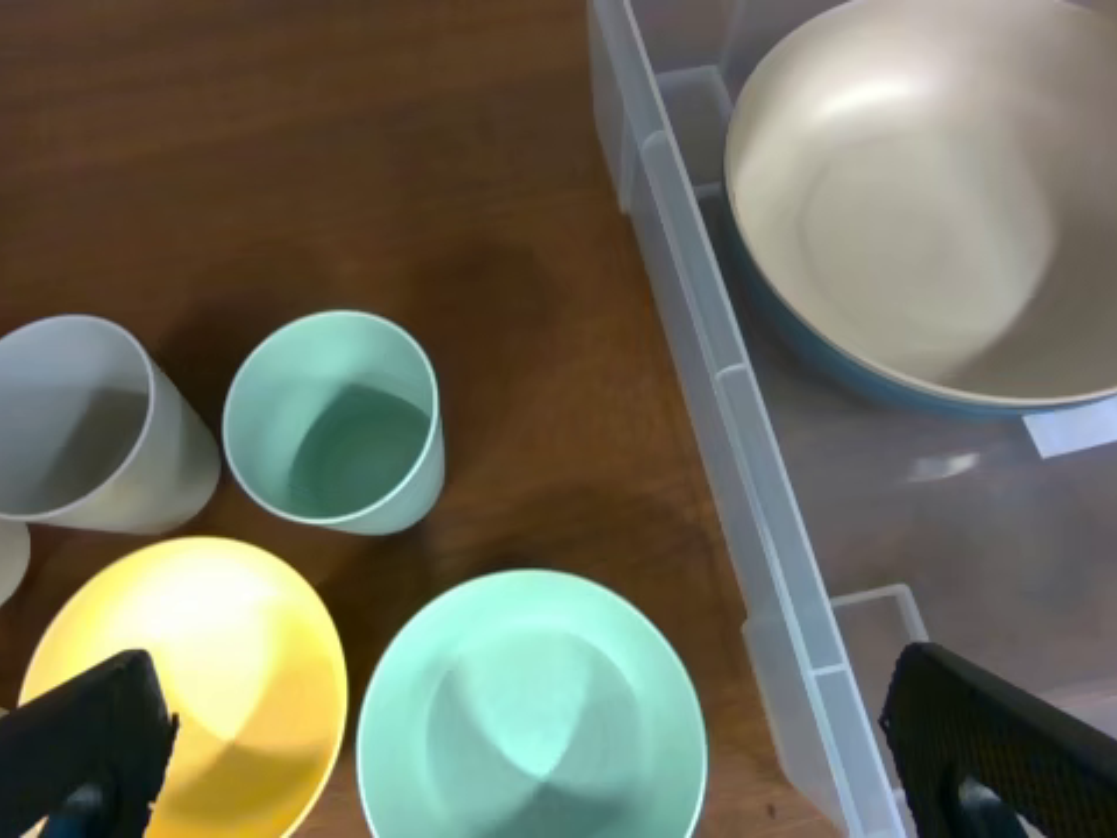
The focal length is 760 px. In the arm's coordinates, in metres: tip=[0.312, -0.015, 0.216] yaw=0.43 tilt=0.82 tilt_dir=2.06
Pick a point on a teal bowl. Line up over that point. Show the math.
Teal bowl: pixel (529, 729)
Where the gripper would land: (559, 699)
Error right in the image ≈ -0.012 m
Error up in the image ≈ -0.012 m
Image right, in the arm's axes = (cos(yaw), sin(yaw)) = (cos(0.43), sin(0.43)) = (0.909, 0.417)
Image up, in the arm's axes = (-sin(yaw), cos(yaw)) = (-0.417, 0.909)
Move = error right × image right + error up × image up = -0.012 × (0.909, 0.417) + (-0.012) × (-0.417, 0.909) = (-0.006, -0.016) m
Goal = tip + move = (0.312, -0.015) + (-0.006, -0.016) = (0.306, -0.031) m
Distance to move = √((-0.006)² + (-0.016)²) = 0.017 m
Lined up to begin with (within 0.02 m)? 0.017 < 0.02, so yes
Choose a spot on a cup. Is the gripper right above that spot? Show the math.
Cup: pixel (333, 441)
Where the gripper would land: (559, 699)
Error right in the image ≈ -0.101 m
Error up in the image ≈ 0.107 m
Image right, in the arm's axes = (cos(yaw), sin(yaw)) = (cos(0.43), sin(0.43)) = (0.909, 0.417)
Image up, in the arm's axes = (-sin(yaw), cos(yaw)) = (-0.417, 0.909)
Move = error right × image right + error up × image up = -0.101 × (0.909, 0.417) + 0.107 × (-0.417, 0.909) = (-0.136, 0.055) m
Goal = tip + move = (0.312, -0.015) + (-0.136, 0.055) = (0.176, 0.040) m
Distance to move = √((-0.136)² + 0.055²) = 0.147 m
Lined up (within 0.02 m)? 0.147 ≥ 0.02, so no
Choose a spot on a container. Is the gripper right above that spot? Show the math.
Container: pixel (876, 499)
Where the gripper would land: (559, 699)
Error right in the image ≈ 0.137 m
Error up in the image ≈ 0.083 m
Image right, in the arm's axes = (cos(yaw), sin(yaw)) = (cos(0.43), sin(0.43)) = (0.909, 0.417)
Image up, in the arm's axes = (-sin(yaw), cos(yaw)) = (-0.417, 0.909)
Move = error right × image right + error up × image up = 0.137 × (0.909, 0.417) + 0.083 × (-0.417, 0.909) = (0.090, 0.133) m
Goal = tip + move = (0.312, -0.015) + (0.090, 0.133) = (0.402, 0.118) m
Distance to move = √(0.090² + 0.133²) = 0.161 m
Lined up (within 0.02 m)? 0.161 ≥ 0.02, so no
